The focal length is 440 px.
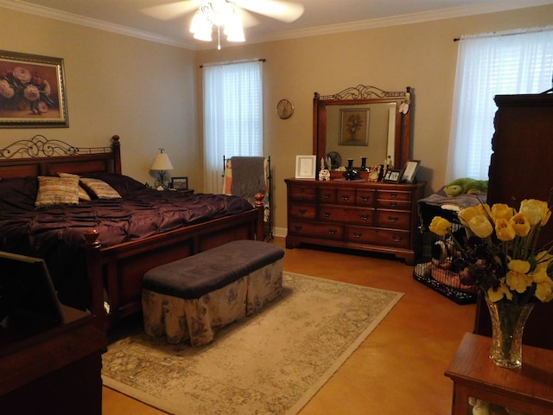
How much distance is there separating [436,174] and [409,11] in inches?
67.8

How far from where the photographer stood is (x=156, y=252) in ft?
10.3

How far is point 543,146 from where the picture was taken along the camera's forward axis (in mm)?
1695

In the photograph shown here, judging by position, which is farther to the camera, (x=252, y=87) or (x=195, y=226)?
(x=252, y=87)

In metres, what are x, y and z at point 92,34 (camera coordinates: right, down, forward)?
(-2.04, -1.91, 4.81)

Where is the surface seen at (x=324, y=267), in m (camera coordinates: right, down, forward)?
(0.50, 0.63, 4.54)

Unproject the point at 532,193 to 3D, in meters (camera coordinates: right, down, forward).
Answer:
(1.03, -0.06, 1.75)

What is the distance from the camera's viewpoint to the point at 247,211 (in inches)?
162

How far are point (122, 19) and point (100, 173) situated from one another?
170 cm

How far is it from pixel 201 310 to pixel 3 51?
10.7ft

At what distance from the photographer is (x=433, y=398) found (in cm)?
230

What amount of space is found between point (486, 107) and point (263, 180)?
2.65 meters

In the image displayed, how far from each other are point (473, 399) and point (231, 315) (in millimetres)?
1922

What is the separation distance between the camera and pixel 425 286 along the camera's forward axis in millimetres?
3949

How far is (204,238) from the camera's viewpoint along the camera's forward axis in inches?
143

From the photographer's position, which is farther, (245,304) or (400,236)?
(400,236)

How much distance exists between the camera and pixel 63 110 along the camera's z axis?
4582 mm

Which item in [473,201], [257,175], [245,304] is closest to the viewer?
[245,304]

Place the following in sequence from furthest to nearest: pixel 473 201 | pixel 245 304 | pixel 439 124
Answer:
1. pixel 439 124
2. pixel 473 201
3. pixel 245 304

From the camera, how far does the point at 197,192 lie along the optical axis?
6.37 meters

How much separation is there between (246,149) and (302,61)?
1354mm

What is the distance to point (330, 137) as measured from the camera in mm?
5262

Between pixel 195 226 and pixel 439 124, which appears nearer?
pixel 195 226
